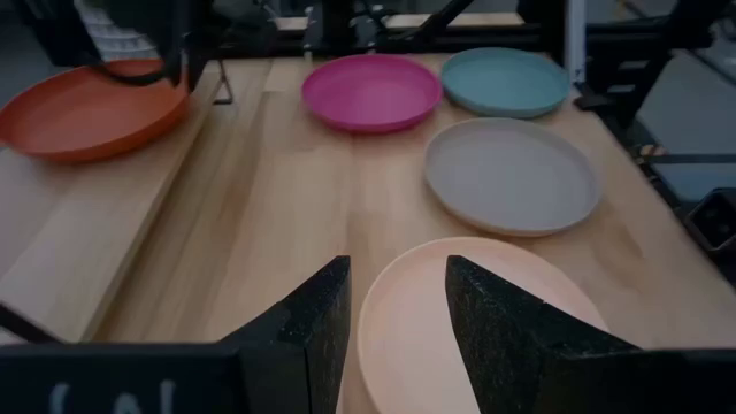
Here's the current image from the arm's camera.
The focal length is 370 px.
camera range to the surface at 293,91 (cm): 56
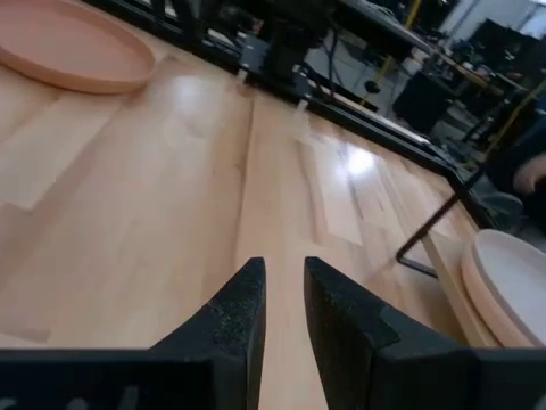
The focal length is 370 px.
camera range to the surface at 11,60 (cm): 31
